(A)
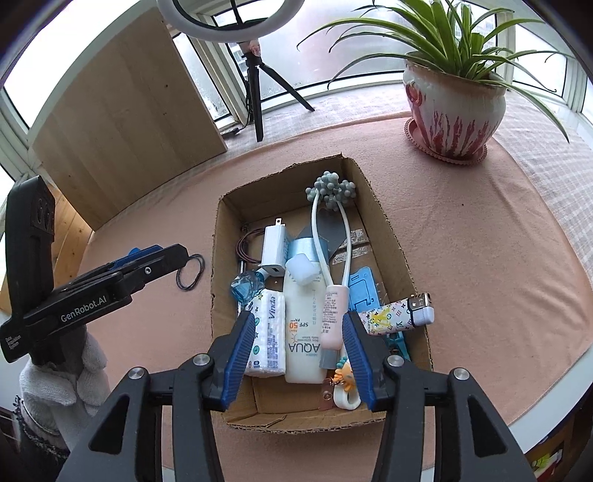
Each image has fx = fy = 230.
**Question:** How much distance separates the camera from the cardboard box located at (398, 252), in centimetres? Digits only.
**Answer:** 17.4

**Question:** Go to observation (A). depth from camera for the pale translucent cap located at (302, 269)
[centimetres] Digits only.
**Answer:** 20.8

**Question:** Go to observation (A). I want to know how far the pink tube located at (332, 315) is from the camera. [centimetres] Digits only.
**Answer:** 18.0

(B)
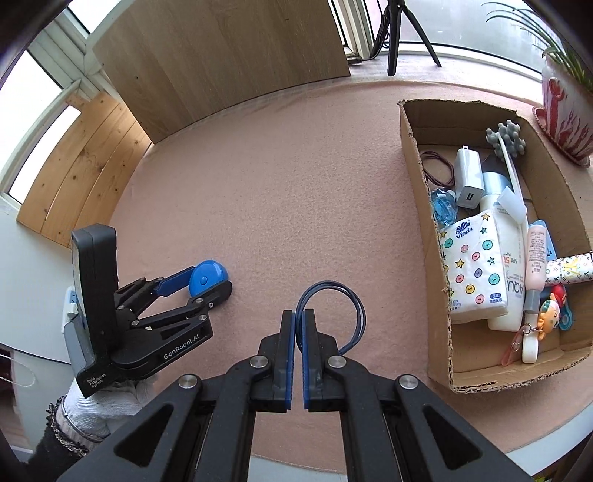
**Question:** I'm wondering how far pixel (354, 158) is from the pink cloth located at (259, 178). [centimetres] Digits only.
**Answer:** 12.3

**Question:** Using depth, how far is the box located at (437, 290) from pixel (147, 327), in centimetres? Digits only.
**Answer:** 20.8

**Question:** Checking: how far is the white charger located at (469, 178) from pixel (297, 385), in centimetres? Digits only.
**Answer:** 23.3

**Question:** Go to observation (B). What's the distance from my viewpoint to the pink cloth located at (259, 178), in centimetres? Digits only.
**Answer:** 28.1

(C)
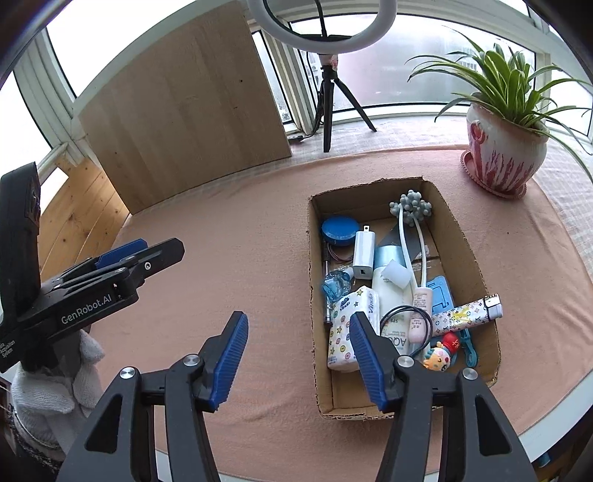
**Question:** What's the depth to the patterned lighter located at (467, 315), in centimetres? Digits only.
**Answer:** 16.1

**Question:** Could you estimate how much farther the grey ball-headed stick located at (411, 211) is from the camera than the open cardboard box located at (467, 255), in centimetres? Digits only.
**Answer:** 7.9

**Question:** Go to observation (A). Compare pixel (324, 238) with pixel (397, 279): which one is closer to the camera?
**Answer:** pixel (397, 279)

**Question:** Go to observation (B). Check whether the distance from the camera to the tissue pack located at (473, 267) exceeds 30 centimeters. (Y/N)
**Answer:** N

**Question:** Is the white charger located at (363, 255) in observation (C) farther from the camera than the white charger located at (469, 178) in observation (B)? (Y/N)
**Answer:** Y

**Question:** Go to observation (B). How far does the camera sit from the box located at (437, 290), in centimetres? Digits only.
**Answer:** 12.5

